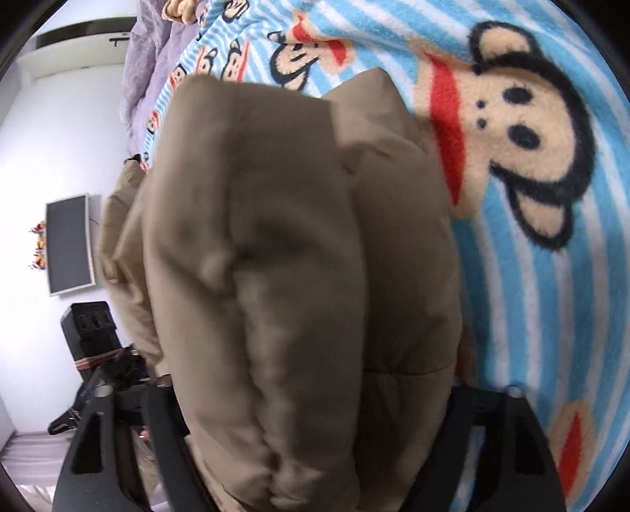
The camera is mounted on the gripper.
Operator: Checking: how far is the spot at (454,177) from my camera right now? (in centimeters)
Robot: Around 7.0 centimeters
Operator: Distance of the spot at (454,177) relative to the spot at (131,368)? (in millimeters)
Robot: Around 332 millimeters
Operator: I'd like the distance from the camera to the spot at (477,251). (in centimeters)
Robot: Around 7.0 centimeters
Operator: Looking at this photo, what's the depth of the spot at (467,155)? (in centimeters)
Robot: Around 6.3 centimeters
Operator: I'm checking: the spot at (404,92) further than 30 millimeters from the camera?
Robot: Yep
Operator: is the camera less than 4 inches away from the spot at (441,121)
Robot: Yep
